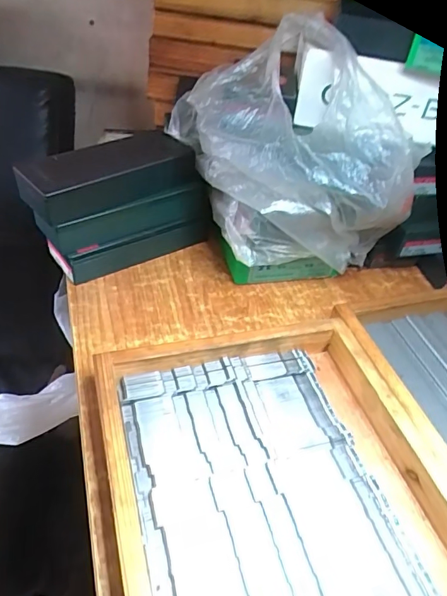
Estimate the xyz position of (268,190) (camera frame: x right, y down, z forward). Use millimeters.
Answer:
(37, -87, 378)

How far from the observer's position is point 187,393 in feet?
1.09

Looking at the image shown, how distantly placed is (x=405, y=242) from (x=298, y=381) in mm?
186

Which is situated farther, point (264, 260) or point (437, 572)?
point (264, 260)

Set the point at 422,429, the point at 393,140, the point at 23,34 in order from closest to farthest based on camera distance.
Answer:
the point at 422,429
the point at 393,140
the point at 23,34

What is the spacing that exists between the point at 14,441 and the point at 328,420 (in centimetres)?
48.7

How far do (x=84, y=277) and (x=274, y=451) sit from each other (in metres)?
0.23

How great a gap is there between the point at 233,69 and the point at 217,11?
0.492 feet

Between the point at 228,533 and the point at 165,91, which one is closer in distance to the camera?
the point at 228,533

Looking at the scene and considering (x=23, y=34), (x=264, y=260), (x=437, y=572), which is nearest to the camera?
(x=437, y=572)

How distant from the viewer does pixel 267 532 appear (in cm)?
26.8

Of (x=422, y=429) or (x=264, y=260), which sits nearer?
(x=422, y=429)

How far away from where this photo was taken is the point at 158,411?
0.32 meters

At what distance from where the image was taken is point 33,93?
655 millimetres

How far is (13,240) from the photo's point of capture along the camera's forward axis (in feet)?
2.37

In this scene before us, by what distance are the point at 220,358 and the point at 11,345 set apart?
57.1cm

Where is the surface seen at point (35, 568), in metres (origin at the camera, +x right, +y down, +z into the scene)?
(-0.345, 0.495, 0.847)

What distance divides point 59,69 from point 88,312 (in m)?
0.51

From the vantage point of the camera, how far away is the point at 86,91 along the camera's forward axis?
0.75m

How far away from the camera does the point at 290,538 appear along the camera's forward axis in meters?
0.27

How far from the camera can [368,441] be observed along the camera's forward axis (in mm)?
328

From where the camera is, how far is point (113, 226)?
1.366 ft

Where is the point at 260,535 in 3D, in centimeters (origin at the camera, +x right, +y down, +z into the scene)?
(2.1, 13.7, 26.7)
